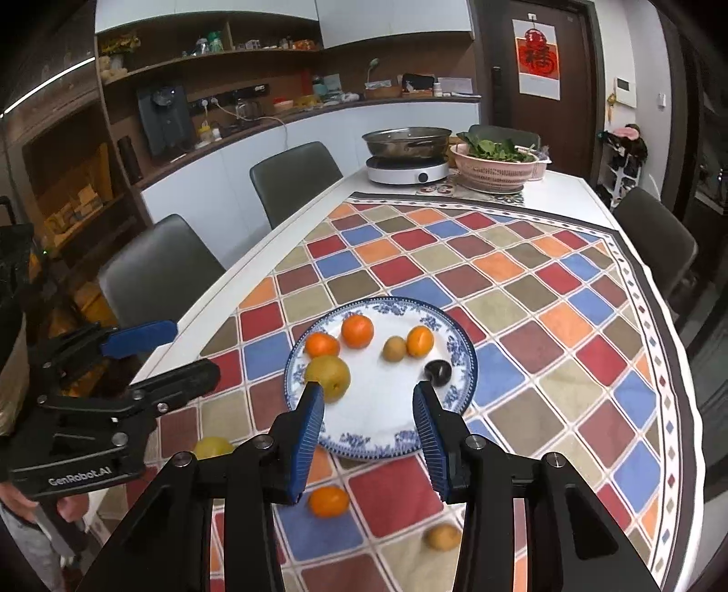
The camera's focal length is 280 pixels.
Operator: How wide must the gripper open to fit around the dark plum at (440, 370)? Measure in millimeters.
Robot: 30 millimeters
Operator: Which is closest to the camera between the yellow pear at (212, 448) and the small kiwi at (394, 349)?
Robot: the yellow pear
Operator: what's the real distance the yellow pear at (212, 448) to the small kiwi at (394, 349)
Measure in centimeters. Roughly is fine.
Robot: 22 centimeters
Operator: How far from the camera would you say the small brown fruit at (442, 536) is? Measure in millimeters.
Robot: 163 millimeters
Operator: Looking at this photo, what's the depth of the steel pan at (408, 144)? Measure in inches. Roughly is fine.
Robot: 25 inches
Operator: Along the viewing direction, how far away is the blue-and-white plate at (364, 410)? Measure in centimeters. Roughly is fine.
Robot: 28 centimeters
